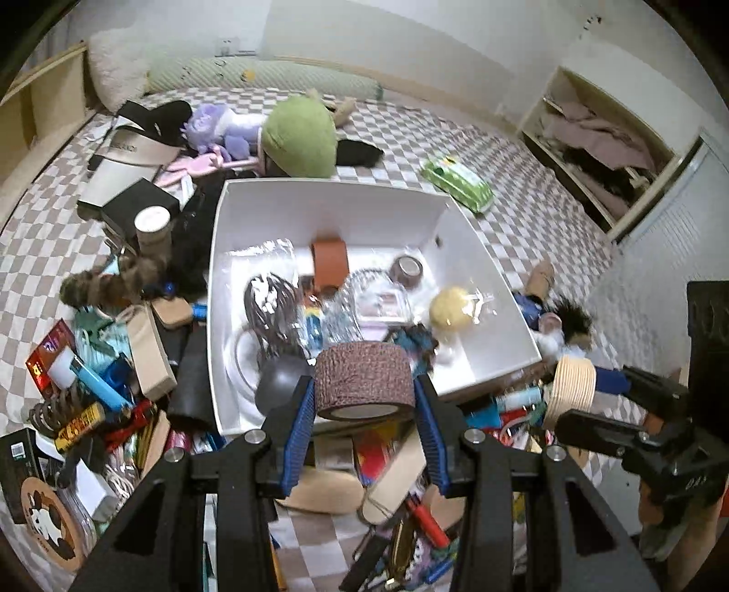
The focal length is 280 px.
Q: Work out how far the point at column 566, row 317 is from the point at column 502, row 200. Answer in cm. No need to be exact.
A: Around 43 cm.
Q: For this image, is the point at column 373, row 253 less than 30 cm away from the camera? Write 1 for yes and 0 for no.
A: 0
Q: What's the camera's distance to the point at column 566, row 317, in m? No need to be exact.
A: Approximately 0.39 m.
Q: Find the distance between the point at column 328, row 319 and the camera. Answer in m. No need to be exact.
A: Close to 0.26 m.
